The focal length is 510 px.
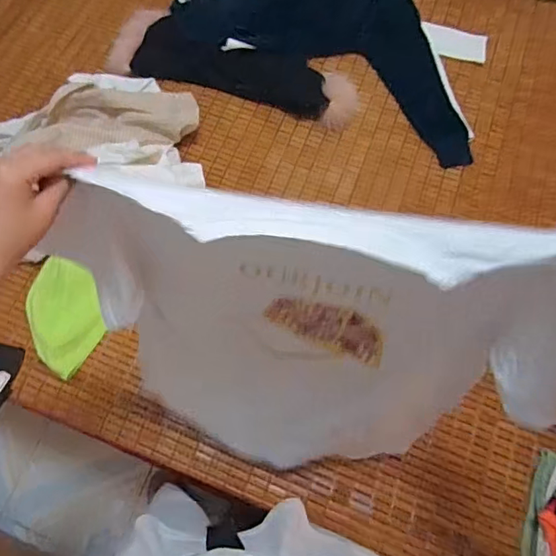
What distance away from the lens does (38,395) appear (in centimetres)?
85.9

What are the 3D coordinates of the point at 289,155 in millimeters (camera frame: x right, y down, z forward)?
(23, -260, 1082)

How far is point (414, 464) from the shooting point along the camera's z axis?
0.869 m

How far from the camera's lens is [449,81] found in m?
1.167

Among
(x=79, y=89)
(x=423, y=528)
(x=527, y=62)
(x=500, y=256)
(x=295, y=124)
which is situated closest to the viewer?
(x=500, y=256)

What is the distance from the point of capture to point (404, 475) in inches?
34.03

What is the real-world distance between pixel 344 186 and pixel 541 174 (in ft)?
1.333

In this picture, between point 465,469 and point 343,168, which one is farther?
point 343,168

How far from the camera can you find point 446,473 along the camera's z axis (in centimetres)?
87.1

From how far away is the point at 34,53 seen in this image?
3.754 ft

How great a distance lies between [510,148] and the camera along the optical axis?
1.119 metres

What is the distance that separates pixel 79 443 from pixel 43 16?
1104 mm

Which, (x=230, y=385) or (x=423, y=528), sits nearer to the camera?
(x=230, y=385)

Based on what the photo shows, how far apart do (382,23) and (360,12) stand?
0.060 m

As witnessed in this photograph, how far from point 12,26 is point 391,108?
3.033ft

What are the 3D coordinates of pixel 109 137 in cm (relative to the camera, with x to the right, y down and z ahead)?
(-34.6, -28.7, 100.9)

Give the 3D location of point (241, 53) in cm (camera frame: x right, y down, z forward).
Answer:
(-8.3, -50.5, 112.7)

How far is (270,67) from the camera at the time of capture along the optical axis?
1.123m

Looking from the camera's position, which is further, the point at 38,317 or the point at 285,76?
the point at 285,76

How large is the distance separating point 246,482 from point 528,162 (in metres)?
0.851

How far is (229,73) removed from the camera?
1.127m

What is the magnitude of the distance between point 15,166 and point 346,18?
1054 millimetres

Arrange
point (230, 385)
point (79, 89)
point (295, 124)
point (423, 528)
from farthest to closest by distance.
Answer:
point (295, 124) > point (79, 89) > point (423, 528) > point (230, 385)
